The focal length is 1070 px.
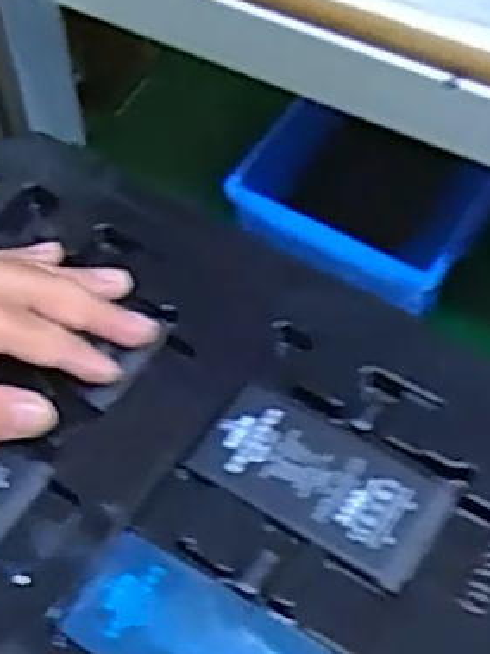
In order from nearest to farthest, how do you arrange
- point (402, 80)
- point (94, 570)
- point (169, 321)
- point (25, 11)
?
point (94, 570) < point (169, 321) < point (402, 80) < point (25, 11)

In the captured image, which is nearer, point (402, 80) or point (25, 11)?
point (402, 80)

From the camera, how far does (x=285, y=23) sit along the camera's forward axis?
0.464 metres

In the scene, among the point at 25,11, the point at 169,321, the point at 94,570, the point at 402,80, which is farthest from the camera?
the point at 25,11

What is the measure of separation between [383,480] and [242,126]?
1.072 feet

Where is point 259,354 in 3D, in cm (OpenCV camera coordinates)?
(0.5, 1.1, 40.9)

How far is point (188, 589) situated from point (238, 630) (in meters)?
0.022

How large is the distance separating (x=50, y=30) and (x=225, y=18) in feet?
0.367

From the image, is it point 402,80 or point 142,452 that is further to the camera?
point 402,80

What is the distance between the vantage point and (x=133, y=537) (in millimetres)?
365

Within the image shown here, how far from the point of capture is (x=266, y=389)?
0.397 metres

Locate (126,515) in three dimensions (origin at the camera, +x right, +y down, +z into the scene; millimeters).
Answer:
(-41, 66, 372)

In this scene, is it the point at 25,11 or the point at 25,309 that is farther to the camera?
the point at 25,11

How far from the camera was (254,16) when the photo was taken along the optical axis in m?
0.468

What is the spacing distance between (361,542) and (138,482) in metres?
0.081

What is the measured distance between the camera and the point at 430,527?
1.201 ft

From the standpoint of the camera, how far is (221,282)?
422 millimetres

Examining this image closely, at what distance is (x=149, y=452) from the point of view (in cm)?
38.6

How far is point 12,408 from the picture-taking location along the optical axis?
37.2 centimetres

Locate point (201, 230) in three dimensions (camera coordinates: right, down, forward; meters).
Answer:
(-0.018, -0.038, 0.428)

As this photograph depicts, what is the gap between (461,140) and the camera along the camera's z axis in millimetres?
469

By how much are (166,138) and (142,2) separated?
16.3 centimetres

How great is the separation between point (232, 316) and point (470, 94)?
0.450 ft
